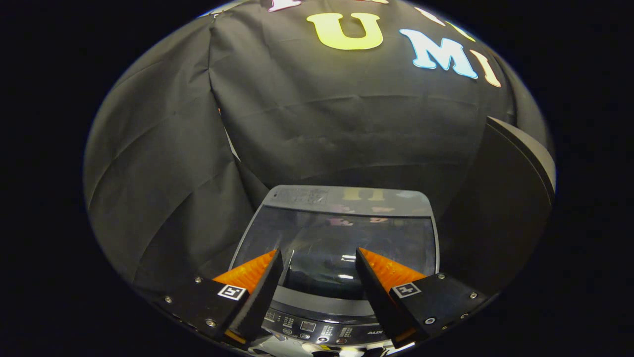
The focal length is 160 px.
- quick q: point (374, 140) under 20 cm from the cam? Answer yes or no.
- No
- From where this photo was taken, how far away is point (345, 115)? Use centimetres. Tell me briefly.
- About 41.4 cm from the camera.
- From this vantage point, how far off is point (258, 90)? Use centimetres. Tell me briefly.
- Approximately 38.2 cm.
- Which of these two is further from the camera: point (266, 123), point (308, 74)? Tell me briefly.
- That would be point (266, 123).
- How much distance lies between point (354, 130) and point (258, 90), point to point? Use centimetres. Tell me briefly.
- I get 32.4 cm.
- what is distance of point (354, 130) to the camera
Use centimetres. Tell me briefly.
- Roughly 43.7 cm from the viewpoint.
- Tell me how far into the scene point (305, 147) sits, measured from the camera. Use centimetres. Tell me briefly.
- Estimated at 48.9 cm.
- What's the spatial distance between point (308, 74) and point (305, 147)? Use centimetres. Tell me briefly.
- Somewhere around 25.6 cm.
